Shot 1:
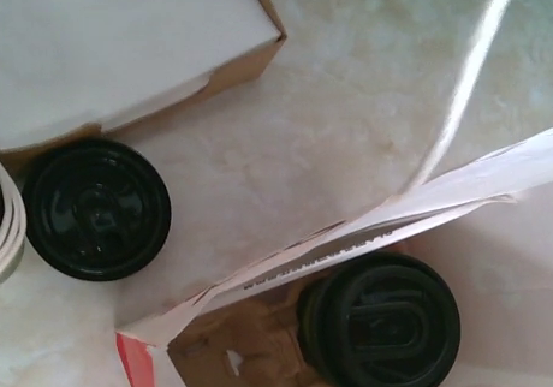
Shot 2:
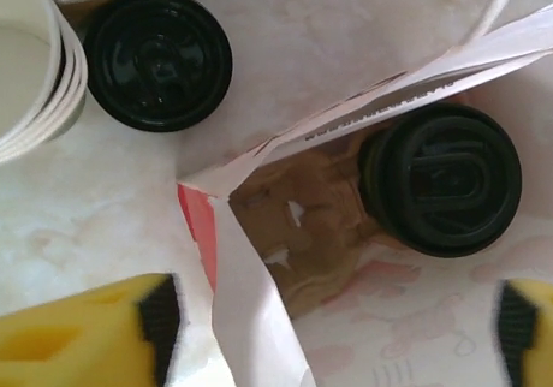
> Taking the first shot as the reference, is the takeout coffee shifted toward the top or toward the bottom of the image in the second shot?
toward the top
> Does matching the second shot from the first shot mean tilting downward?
yes
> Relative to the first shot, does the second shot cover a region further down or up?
down
